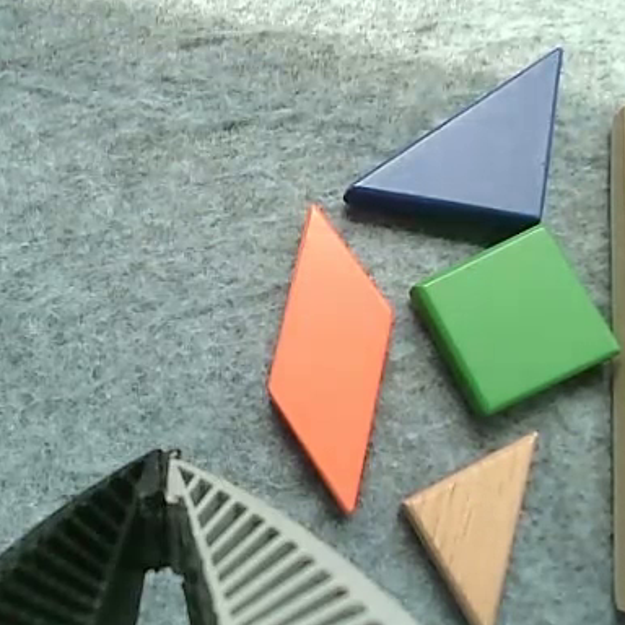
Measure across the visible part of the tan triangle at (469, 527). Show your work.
Actual size ≈ 2.3 cm
Opposite edges: (408, 514), (513, 537)
Apparent size = √((513 − 408)² + (537 − 514)²) = 107 px
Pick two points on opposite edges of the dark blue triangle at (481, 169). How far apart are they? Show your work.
Actual size ≈ 3.2 cm
Opposite edges: (449, 120), (521, 228)
Apparent size = √((521 − 449)² + (228 − 120)²) = 130 px
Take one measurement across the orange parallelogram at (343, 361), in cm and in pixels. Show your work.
Actual size ≈ 2.5 cm
Opposite edges: (276, 348), (383, 370)
Apparent size = √((383 − 276)² + (370 − 348)²) = 109 px
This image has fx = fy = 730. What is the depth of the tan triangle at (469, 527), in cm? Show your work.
Depth = focal length × actual size / apparent size = 730 × 2.3 / 107 = 15.7 cm
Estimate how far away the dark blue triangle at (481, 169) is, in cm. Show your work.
Depth = focal length × actual size / apparent size = 730 × 3.2 / 130 = 18.0 cm
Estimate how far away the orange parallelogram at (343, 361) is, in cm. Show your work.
Depth = focal length × actual size / apparent size = 730 × 2.5 / 109 = 16.7 cm
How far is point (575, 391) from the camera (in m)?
0.178
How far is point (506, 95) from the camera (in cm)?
18.3
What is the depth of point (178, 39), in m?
0.203
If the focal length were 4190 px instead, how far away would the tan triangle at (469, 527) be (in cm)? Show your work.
Depth = focal length × actual size / apparent size = 4190 × 2.3 / 107 = 90.1 cm
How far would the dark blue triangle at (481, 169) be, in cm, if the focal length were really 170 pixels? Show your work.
Depth = focal length × actual size / apparent size = 170 × 3.2 / 130 = 4.2 cm
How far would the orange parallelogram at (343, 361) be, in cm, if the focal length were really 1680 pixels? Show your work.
Depth = focal length × actual size / apparent size = 1680 × 2.5 / 109 = 38.5 cm
